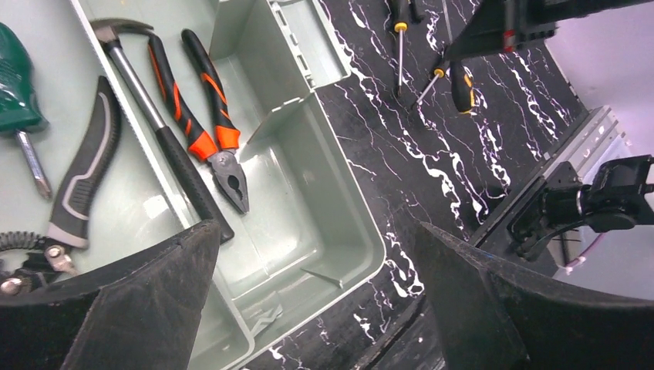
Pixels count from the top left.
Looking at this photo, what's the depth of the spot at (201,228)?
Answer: That's 13.0 centimeters.
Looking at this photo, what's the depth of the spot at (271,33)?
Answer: That's 29.3 centimeters.
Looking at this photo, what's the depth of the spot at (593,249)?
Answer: That's 56.7 centimeters.
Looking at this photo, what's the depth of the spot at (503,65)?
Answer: That's 55.7 centimeters.
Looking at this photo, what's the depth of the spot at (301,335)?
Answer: That's 36.2 centimeters.
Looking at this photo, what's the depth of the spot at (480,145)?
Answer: That's 50.8 centimeters.
